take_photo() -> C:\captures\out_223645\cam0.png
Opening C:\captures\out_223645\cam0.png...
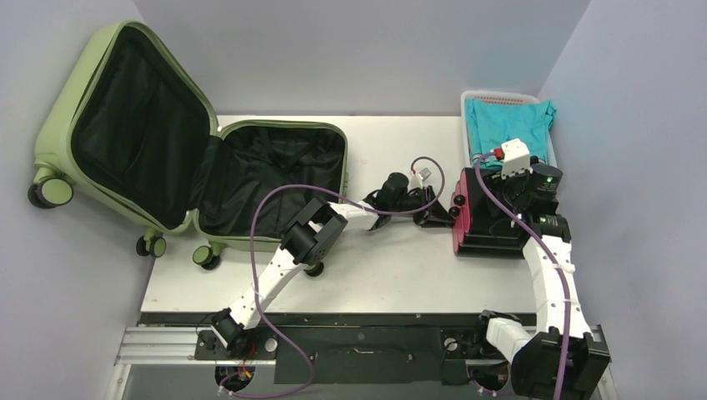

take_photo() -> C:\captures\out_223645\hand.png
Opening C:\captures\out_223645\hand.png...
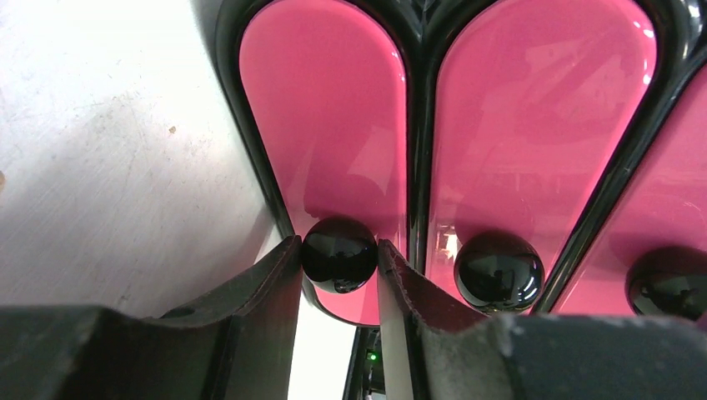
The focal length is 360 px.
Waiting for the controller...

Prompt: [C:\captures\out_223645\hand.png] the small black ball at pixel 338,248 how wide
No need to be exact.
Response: About 3 cm.

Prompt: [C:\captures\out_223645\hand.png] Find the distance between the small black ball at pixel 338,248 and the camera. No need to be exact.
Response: About 14 cm.

